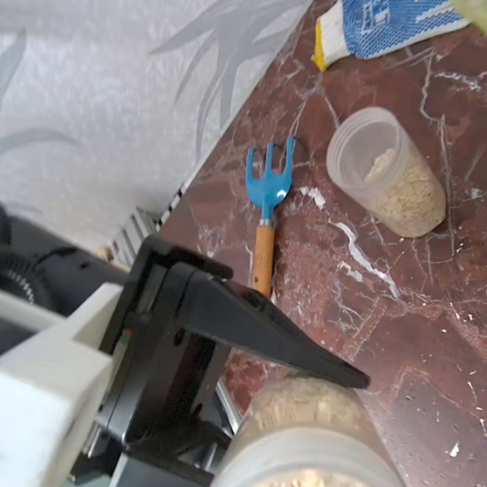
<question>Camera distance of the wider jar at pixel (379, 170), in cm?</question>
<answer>34.3 centimetres, roughly.</answer>
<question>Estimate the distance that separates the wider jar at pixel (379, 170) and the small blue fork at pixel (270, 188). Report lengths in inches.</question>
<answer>About 8.5 inches apart.</answer>
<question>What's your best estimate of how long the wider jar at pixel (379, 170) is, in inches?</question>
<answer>Estimated 4.9 inches.</answer>
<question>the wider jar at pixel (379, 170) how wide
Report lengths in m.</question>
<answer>I'd put it at 0.062 metres.</answer>
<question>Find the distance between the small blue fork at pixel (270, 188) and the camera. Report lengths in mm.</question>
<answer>That's 530 millimetres.</answer>
